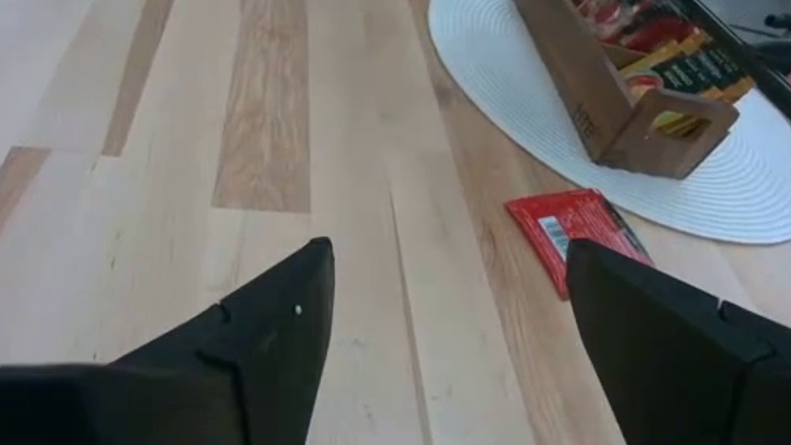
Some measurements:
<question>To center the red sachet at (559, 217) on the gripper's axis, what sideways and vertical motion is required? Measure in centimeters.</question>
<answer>7.9 centimeters right; 7.2 centimeters down.</answer>
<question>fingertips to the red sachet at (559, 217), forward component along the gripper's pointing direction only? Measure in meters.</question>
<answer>0.169 meters.</answer>
